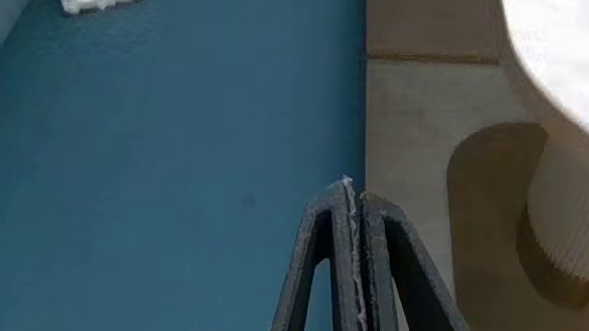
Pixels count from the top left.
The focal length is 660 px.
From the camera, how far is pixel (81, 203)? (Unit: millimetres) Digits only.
721
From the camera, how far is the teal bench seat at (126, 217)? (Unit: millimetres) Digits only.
706
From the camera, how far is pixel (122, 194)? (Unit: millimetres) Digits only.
731
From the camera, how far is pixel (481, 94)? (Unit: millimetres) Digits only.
1542
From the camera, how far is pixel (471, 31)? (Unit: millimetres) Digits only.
1576
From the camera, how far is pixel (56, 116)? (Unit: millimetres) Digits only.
825
